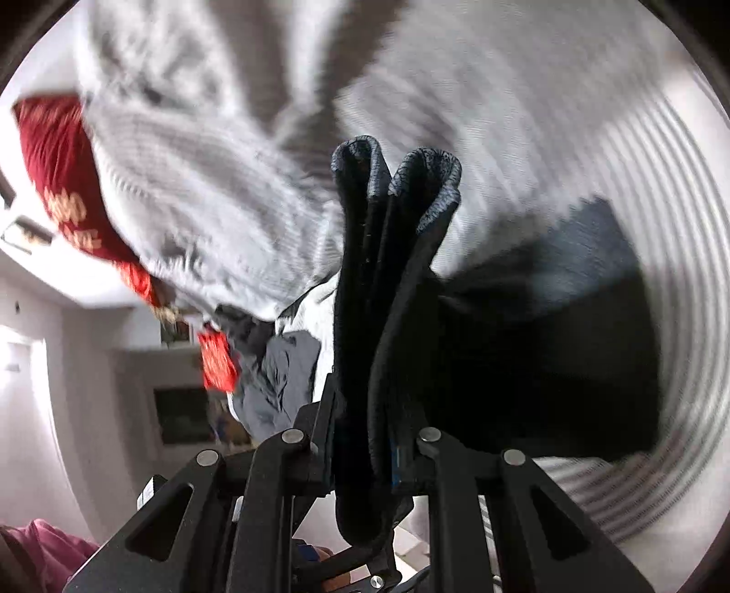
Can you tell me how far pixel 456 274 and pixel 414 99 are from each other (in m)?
0.19

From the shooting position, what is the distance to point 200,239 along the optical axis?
1.729 ft

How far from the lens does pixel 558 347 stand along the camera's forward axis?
7.09 inches

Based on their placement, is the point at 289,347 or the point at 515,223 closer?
the point at 515,223

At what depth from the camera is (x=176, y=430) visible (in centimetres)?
285.8

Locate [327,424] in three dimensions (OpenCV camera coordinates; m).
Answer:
(-0.010, 0.037, 0.086)

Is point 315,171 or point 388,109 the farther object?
point 315,171

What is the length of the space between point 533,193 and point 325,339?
492mm

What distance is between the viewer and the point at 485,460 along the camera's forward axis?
0.215 feet

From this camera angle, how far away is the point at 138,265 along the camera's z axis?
2.618 feet

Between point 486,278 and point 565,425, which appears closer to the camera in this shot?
point 565,425

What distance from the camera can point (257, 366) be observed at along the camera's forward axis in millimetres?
958

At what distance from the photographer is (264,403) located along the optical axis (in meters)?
0.97

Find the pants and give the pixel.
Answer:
[378, 282]

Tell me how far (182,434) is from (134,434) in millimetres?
713

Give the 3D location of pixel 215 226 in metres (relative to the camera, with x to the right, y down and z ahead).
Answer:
(-0.268, -0.155, 0.461)

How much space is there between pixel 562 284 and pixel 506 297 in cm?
5.9

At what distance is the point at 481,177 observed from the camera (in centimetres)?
22.2
